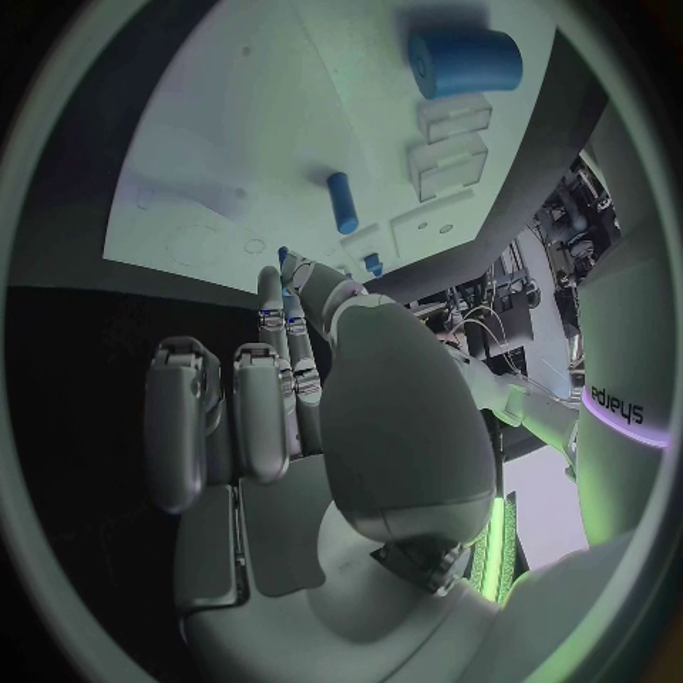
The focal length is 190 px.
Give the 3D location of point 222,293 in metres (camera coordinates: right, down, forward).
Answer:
(-0.178, -0.060, 0.266)

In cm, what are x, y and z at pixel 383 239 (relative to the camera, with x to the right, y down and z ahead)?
(6.4, -11.0, 24.1)

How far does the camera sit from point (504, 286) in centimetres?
114.9

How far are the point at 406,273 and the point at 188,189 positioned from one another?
415 mm

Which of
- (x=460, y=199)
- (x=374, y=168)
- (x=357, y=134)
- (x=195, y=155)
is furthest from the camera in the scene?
(x=460, y=199)

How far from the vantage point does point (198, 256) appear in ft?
0.552

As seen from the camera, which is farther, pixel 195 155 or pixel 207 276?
pixel 207 276

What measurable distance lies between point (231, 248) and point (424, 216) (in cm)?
22.6

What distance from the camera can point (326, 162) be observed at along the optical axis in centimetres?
12.3

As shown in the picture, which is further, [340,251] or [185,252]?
[340,251]

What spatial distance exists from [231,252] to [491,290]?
65.45 inches

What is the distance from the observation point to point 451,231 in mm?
248

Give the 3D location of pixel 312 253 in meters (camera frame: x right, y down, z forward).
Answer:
(-0.031, -0.091, 0.239)

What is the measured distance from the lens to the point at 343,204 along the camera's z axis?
4.72 inches

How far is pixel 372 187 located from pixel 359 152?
0.040 meters

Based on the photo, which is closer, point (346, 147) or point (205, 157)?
point (205, 157)

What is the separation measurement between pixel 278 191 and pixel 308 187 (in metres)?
0.025

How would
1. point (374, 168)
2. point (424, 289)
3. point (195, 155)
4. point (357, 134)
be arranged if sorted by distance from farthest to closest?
1. point (424, 289)
2. point (374, 168)
3. point (357, 134)
4. point (195, 155)

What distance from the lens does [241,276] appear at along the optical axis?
0.773 ft

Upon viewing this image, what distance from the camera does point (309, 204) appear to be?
158 millimetres

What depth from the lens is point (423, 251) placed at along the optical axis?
298 mm

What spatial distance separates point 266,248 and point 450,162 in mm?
196

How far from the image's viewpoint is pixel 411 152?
122mm
